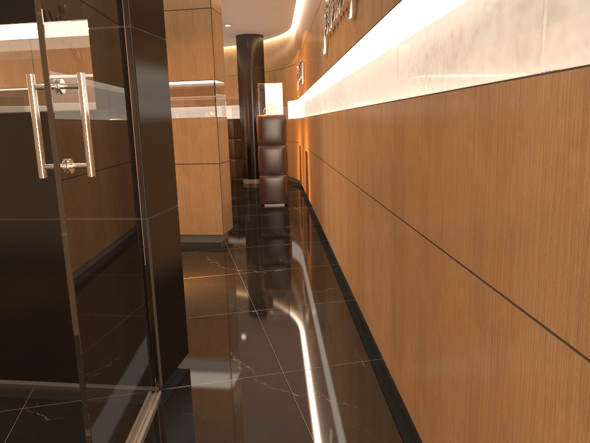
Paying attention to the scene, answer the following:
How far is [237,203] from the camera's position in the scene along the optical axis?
29.3ft

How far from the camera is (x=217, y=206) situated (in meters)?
5.91

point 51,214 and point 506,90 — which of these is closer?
point 506,90

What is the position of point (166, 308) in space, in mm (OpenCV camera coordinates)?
(-674, 454, 2674)

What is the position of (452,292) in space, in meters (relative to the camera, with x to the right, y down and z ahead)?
(0.50, 0.22, 1.62)

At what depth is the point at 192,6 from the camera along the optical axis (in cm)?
551

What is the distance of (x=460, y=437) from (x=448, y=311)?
0.39 metres

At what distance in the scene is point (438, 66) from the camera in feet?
5.55

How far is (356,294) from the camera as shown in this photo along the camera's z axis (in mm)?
3605

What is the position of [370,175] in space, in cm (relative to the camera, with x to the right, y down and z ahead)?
(43, -27, 294)

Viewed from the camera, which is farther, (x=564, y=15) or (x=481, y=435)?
(x=481, y=435)

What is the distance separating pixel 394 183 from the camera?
92.1 inches

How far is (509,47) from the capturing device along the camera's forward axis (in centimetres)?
118

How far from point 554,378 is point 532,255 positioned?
25cm

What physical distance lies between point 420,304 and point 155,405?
1.42 meters

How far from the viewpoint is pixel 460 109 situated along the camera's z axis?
58.8 inches

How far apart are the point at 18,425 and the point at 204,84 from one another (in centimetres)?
409

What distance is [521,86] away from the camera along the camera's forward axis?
1.12 metres

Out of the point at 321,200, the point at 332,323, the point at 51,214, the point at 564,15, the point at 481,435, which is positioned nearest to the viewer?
the point at 564,15

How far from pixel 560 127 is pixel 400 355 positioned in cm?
160

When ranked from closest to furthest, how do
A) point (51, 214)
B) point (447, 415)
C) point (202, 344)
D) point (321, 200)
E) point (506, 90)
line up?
1. point (506, 90)
2. point (447, 415)
3. point (51, 214)
4. point (202, 344)
5. point (321, 200)

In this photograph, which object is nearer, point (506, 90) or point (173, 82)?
point (506, 90)

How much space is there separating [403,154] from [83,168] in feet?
4.15
